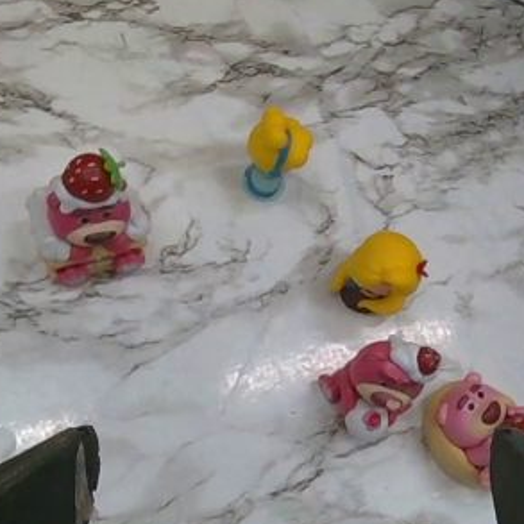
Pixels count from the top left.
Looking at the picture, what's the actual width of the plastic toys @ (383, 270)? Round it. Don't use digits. Four centimetres.
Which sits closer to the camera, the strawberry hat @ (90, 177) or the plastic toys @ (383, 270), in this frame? The strawberry hat.
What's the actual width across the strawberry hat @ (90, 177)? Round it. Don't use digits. Two centimetres.
